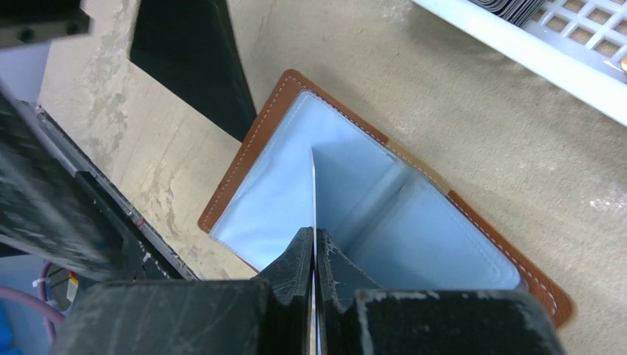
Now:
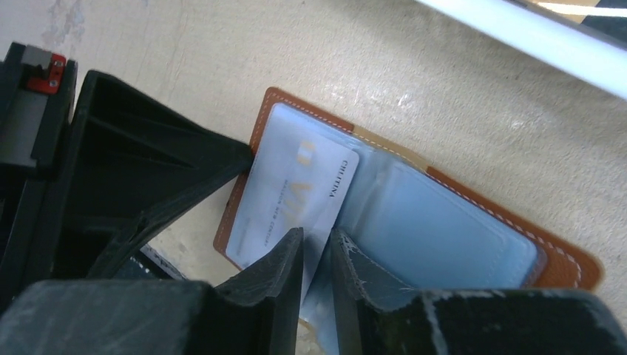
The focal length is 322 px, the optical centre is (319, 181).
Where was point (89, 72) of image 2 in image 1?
moved
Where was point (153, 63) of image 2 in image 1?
hidden
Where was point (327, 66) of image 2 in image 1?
[417, 122]
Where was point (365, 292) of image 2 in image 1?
on the gripper
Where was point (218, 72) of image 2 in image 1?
hidden
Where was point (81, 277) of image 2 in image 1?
on the gripper
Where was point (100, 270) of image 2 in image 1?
on the gripper
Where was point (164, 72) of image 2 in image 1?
hidden
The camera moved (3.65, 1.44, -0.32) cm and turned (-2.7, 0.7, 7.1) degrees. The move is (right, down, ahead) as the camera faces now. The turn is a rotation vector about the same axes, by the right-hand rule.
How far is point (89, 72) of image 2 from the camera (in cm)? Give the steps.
Same point in image 1: it moved, so can't triangulate
Depth ≈ 12.3 cm
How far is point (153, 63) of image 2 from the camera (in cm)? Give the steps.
Same point in image 1: hidden, so can't triangulate
Depth ≈ 23.1 cm
